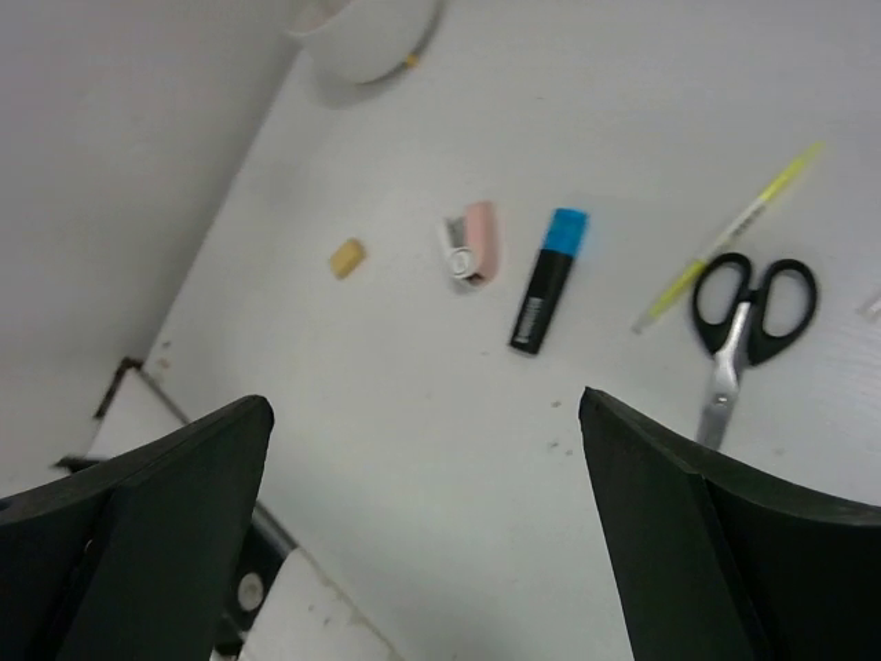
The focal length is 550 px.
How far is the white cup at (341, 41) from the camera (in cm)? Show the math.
Actual size ≈ 11.4 cm
Edge pixels: (299, 41), (419, 41)
Size in pixels = 419 − 299 = 120 px
Distance from the camera = focal length × actual size / size in pixels = 550 × 11.4 / 120 = 52.2 cm
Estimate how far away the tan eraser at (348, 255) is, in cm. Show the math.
Actual size ≈ 3.7 cm
Edge pixels: (333, 271), (361, 244)
Size in pixels = √((361 − 333)² + (271 − 244)²) = 39 px
Distance from the camera = focal length × actual size / size in pixels = 550 × 3.7 / 39 = 52.2 cm
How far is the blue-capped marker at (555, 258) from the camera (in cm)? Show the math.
Actual size ≈ 10.5 cm
Edge pixels: (522, 349), (574, 209)
Size in pixels = √((574 − 522)² + (349 − 209)²) = 149 px
Distance from the camera = focal length × actual size / size in pixels = 550 × 10.5 / 149 = 38.8 cm
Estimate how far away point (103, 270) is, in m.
0.661
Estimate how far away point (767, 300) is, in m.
0.302
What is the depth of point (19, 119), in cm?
55.8
